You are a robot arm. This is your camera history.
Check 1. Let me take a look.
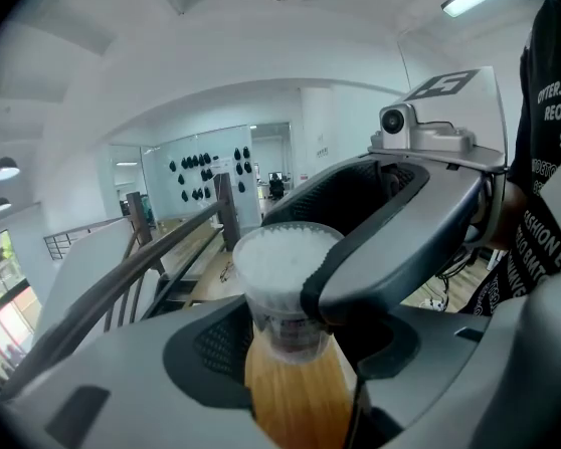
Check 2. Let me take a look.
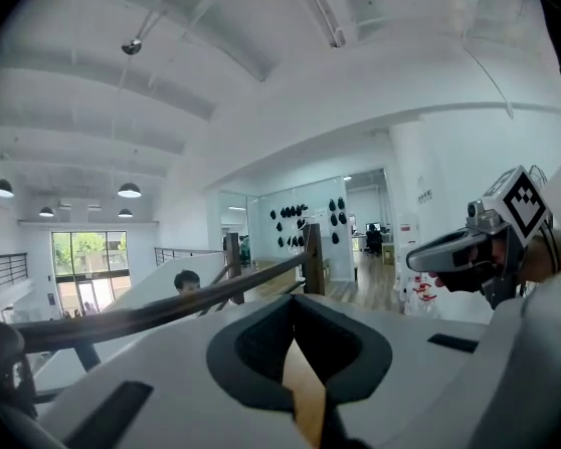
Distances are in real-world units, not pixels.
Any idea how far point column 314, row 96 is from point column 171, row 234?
499 centimetres
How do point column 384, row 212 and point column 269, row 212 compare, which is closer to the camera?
point column 269, row 212
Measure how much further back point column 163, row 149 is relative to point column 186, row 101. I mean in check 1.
171 centimetres
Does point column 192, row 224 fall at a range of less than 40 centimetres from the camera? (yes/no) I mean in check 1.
no
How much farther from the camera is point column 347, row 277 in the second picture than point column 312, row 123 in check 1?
89 centimetres
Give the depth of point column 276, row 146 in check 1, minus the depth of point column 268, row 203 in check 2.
175 centimetres
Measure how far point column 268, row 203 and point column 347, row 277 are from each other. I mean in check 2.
276 centimetres
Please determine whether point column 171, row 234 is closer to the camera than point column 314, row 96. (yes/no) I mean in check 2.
no
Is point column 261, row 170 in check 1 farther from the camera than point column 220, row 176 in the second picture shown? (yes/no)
yes
